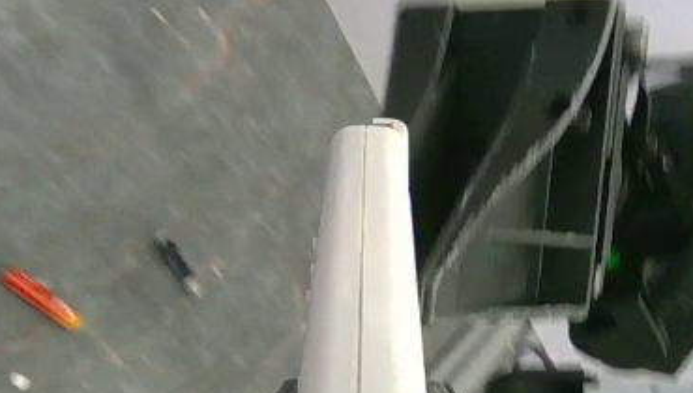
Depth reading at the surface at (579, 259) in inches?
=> 9.9 inches
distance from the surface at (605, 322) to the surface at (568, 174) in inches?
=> 5.1 inches
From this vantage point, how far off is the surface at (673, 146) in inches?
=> 12.4 inches
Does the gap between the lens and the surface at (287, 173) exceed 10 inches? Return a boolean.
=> true
